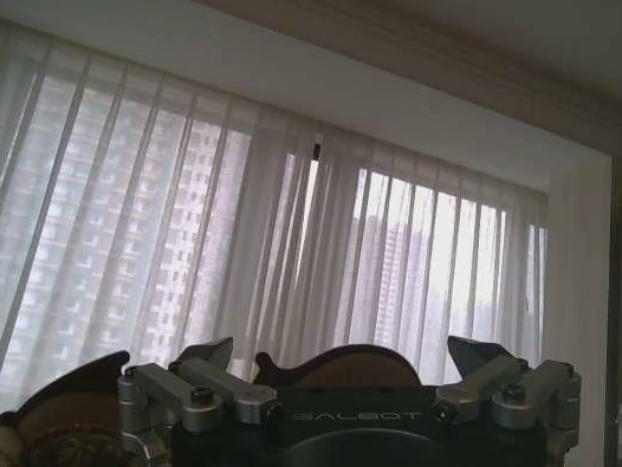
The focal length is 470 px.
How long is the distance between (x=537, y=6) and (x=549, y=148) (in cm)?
82.3

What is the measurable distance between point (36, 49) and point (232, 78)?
3.282 ft

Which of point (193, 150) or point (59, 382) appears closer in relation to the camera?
point (59, 382)

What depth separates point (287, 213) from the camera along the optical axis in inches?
105.39

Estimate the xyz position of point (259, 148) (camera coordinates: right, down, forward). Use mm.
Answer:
(-292, -487, 2673)

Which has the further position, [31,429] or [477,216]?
[477,216]

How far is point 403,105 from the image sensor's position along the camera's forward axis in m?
2.26

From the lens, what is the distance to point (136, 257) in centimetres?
235.8

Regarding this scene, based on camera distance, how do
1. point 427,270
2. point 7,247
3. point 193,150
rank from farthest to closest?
point 427,270 → point 193,150 → point 7,247

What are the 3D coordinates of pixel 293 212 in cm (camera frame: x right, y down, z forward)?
(-9.7, -12.4, 269.1)

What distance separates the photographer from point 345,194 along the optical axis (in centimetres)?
282.9

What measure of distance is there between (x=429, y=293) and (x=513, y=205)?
0.95 m

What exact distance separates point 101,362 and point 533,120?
216.7cm

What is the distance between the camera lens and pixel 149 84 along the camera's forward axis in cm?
251.3

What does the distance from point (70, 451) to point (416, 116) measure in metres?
2.01

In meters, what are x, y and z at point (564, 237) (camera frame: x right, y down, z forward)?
(1.398, 0.018, 2.538)

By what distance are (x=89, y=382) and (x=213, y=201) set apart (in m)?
1.14

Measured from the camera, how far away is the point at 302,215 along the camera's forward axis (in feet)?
8.88

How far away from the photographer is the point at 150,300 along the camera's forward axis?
234.8cm

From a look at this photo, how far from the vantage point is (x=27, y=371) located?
6.971 ft

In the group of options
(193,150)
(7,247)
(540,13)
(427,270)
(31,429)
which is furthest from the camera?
(427,270)

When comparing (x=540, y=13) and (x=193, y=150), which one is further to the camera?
(x=193, y=150)

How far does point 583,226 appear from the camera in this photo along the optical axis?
243.2 cm
